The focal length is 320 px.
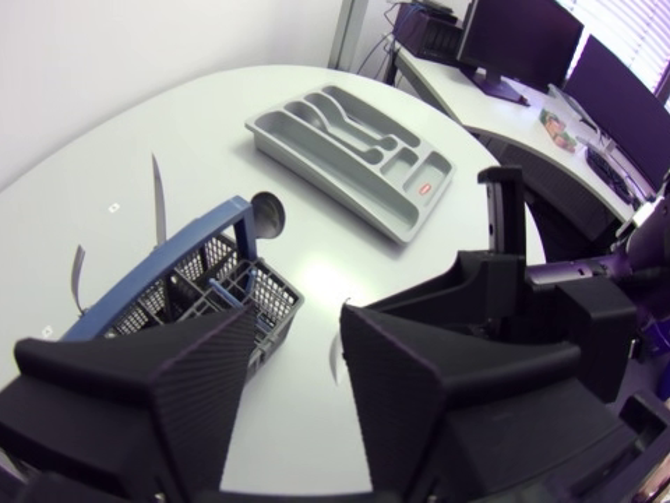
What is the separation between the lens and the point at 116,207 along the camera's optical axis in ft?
1.404

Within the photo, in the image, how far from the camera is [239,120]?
0.613 meters

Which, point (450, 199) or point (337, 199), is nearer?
point (337, 199)

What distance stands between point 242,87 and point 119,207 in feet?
1.497

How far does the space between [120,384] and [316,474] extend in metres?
0.361

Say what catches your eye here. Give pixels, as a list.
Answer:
- blue-handled basket (191, 273)
- grey organizer (351, 140)

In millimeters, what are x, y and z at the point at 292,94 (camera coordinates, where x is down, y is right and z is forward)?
(-393, -100, 719)

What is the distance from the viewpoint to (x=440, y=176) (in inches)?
25.55

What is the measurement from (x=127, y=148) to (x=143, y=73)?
0.228m

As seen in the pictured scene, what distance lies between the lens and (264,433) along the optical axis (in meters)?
0.319

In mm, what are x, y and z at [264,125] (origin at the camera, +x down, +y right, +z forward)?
(-242, -132, 561)

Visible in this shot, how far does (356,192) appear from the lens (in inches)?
22.19

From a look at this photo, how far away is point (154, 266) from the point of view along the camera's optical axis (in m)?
0.174

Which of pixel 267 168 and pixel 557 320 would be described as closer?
pixel 557 320

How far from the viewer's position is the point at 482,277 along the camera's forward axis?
136mm

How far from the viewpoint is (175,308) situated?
1.022 ft

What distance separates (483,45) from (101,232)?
1.312 m

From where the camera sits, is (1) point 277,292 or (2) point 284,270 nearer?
(1) point 277,292
